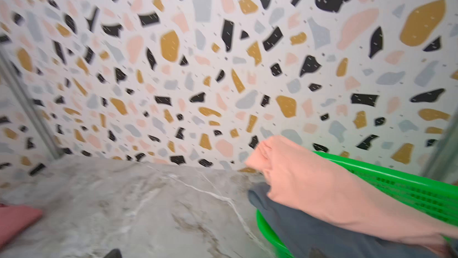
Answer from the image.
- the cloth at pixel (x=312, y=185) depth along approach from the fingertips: 17cm.
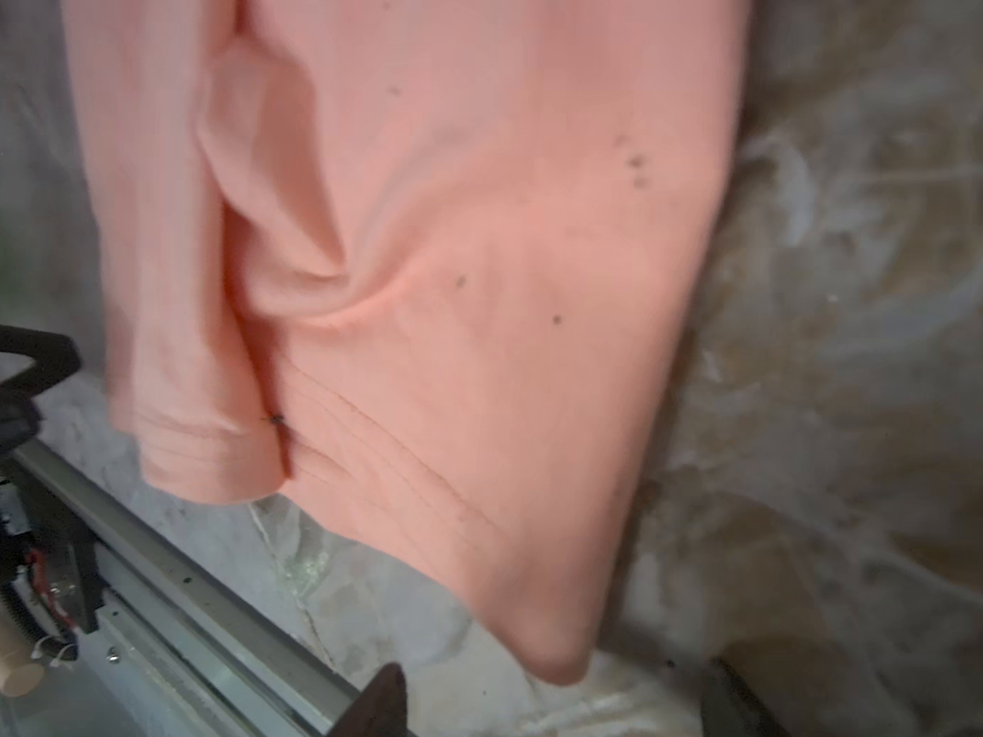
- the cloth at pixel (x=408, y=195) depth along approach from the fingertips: 4cm.
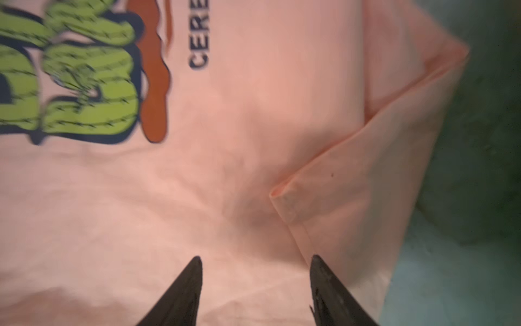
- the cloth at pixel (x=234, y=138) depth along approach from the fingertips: 6cm.
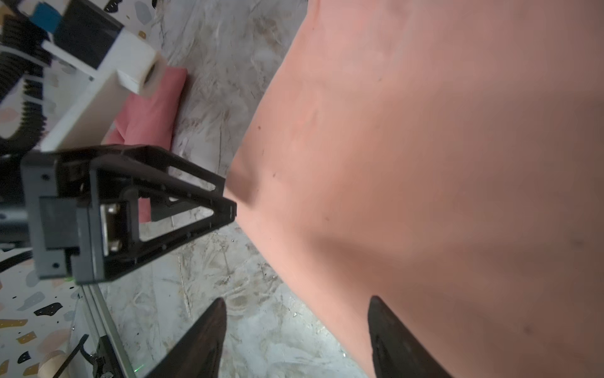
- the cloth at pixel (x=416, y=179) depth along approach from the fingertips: 5cm.
